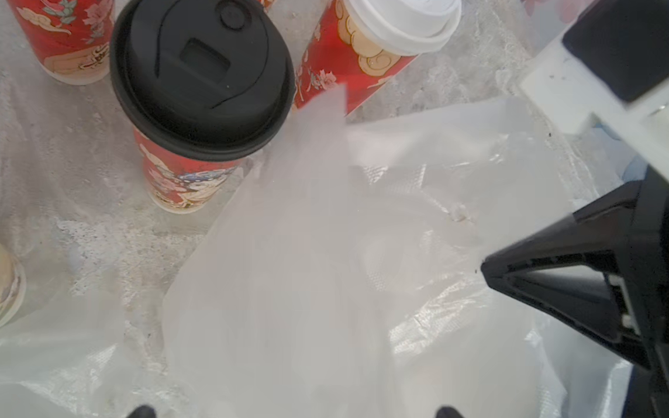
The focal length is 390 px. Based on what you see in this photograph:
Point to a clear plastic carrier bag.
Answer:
(326, 268)

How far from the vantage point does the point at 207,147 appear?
17.7 centimetres

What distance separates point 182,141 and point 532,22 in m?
0.685

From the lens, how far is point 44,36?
248mm

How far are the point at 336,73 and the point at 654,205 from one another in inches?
8.30

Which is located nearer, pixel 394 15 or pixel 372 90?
pixel 394 15

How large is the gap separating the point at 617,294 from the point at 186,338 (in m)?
0.276

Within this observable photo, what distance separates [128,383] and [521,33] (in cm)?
62.8

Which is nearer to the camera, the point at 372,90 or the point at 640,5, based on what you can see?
the point at 640,5

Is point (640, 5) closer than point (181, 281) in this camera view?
Yes

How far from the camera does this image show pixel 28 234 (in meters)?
0.272

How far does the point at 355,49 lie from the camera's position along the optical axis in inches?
10.86

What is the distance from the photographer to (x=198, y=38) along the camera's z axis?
0.564 ft

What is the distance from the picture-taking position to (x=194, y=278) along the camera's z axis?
0.314m

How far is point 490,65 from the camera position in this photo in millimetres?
533

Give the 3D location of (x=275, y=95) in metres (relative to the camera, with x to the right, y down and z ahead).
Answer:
(-0.029, -0.050, 0.183)

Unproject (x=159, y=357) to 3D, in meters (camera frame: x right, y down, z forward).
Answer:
(-0.135, 0.107, 0.294)

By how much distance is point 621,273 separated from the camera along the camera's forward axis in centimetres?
16.5
